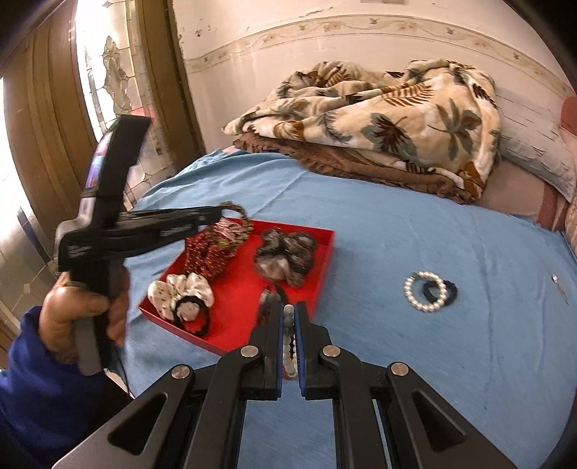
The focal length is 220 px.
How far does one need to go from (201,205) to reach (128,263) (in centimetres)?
23.0

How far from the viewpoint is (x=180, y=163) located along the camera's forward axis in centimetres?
107.5

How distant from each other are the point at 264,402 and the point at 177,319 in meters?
0.151

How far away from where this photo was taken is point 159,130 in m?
0.890

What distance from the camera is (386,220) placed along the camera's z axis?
410mm

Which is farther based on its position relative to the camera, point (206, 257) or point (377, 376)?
point (206, 257)

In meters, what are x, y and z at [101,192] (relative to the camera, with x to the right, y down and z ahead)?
(-0.116, -0.036, 0.101)

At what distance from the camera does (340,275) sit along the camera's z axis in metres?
0.323

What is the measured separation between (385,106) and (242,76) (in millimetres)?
794

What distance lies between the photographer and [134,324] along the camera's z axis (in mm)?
268

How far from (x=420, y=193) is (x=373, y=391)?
559mm

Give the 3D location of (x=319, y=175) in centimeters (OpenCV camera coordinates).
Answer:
(9.6, -20.5, 59.1)

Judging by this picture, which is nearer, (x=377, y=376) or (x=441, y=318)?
(x=377, y=376)

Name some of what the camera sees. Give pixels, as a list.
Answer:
- stained-glass window (108, 72)
- pale bead bracelet (288, 343)

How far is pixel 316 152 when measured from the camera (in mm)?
613

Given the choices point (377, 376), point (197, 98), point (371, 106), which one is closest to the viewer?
point (377, 376)

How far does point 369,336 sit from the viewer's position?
244 millimetres

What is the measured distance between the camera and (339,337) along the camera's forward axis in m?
0.249
